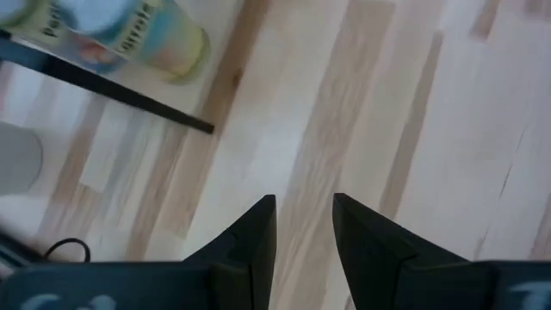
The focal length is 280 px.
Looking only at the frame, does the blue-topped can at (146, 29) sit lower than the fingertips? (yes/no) No.
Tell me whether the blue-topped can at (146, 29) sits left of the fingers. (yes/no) yes
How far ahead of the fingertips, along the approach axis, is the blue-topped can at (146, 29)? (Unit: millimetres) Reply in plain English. Counting only the direction the gripper points, the blue-topped can at (146, 29) is ahead of the jaw tips by 125 mm.
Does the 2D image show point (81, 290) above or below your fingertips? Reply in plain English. Point (81, 290) appears below the fingertips in the 2D image.
